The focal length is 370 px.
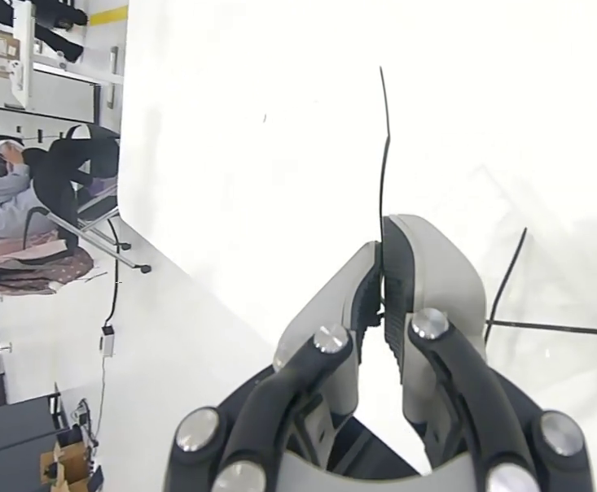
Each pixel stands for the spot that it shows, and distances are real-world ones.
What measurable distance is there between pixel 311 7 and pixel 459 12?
0.497ft

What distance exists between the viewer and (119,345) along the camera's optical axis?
3.445 metres

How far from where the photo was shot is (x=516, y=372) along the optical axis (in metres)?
0.175

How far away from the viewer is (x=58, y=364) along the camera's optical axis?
4.775 meters

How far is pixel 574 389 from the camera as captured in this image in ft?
0.497

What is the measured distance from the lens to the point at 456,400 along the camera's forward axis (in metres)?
0.068

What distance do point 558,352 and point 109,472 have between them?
446.9cm

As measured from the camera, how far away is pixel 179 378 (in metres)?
2.479

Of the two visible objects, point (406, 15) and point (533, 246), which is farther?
point (406, 15)

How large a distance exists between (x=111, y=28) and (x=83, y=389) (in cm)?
344.6

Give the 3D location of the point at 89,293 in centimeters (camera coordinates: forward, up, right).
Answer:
(400.8, -43.7, -188.3)

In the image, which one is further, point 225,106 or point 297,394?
point 225,106

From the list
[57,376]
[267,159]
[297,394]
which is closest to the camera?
[297,394]

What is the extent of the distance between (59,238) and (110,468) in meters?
2.311

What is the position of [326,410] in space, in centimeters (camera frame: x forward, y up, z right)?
(8.3, -3.7, 0.7)

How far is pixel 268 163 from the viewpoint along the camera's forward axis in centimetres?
36.7

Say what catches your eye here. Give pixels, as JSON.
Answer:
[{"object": "thin black plastic zip tie", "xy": [384, 158]}]

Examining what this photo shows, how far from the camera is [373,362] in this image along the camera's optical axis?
0.867ft
